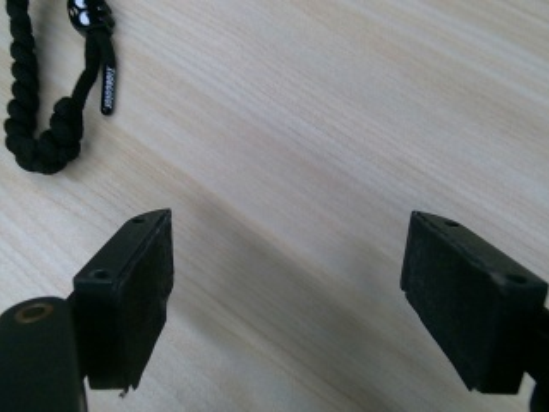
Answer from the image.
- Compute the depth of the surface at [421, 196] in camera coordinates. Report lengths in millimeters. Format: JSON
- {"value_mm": 125}
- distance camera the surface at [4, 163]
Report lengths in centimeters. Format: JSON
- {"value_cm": 12.8}
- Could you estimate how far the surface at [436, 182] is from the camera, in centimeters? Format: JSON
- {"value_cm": 12.6}
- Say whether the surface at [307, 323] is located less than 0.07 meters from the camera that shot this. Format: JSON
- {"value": false}
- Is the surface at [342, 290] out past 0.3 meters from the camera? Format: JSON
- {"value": false}
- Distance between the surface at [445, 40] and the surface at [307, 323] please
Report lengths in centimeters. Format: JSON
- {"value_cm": 10.9}
